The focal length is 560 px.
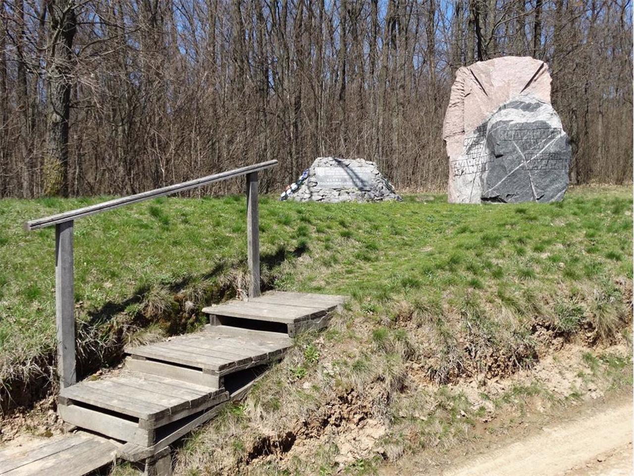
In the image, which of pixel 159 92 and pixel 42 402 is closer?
pixel 42 402

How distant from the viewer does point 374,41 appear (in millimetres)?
23078

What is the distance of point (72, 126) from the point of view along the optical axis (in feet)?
54.8

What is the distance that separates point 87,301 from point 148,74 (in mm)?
10402

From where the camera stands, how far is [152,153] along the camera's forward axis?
14.5 metres

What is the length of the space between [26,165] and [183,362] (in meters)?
13.2

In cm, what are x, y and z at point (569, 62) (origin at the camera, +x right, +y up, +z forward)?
(1043, 724, 2319)

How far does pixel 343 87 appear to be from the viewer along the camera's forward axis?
2141 cm

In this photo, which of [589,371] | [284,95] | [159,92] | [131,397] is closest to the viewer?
[131,397]

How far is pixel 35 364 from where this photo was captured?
14.3 ft

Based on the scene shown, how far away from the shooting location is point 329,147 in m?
19.6

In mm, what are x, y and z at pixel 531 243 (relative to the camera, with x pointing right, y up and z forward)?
(2904, -77, 7602)

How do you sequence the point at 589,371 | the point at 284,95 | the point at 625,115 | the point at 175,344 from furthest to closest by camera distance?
the point at 625,115 > the point at 284,95 > the point at 589,371 > the point at 175,344

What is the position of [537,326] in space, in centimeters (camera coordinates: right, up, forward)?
(241, -97, 613)

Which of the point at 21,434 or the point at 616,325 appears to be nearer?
the point at 21,434

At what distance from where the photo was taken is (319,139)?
64.1ft

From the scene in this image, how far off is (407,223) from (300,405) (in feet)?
18.2

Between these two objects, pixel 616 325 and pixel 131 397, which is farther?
pixel 616 325

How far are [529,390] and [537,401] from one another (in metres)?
0.13

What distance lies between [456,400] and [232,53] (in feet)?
53.9

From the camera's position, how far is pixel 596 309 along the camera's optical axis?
6496 mm

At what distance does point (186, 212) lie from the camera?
24.5 feet

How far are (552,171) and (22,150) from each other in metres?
14.7
